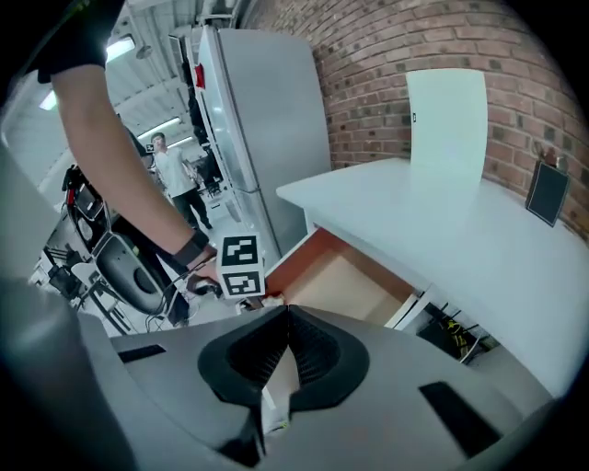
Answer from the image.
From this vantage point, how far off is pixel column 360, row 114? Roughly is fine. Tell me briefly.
Pixel column 360, row 114 is at a depth of 52 centimeters.
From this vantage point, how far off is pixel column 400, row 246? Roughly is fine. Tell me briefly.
Pixel column 400, row 246 is at a depth of 14 centimeters.
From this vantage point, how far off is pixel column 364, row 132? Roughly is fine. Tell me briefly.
Pixel column 364, row 132 is at a depth of 56 centimeters.
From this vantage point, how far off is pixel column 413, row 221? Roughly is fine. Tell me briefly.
Pixel column 413, row 221 is at a depth of 16 centimeters.
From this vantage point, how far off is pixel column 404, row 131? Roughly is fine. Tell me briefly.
Pixel column 404, row 131 is at a depth of 41 centimeters.
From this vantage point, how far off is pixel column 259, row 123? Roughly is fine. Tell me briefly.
Pixel column 259, row 123 is at a depth of 49 centimeters.
